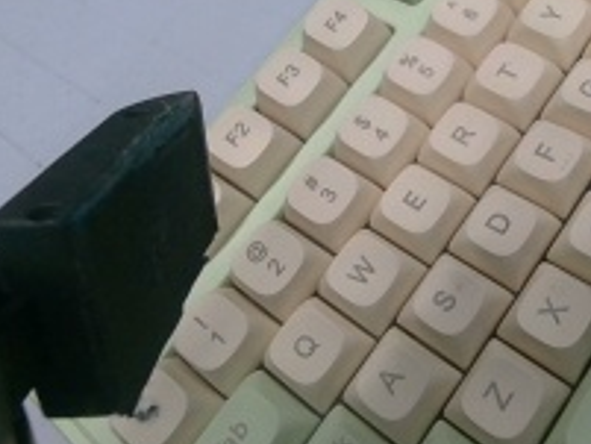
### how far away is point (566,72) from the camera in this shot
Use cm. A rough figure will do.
Its depth is about 14 centimetres.

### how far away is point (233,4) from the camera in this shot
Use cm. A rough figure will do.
Its depth is about 24 centimetres.

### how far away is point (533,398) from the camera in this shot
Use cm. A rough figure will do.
Its depth is about 11 centimetres.

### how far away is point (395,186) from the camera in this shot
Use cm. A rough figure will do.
Its depth is about 14 centimetres.

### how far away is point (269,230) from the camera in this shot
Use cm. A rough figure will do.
Its depth is about 14 centimetres.

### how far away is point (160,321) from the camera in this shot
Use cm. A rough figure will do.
Its depth is about 9 centimetres.

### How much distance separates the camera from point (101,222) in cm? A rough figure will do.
About 8 centimetres from the camera.

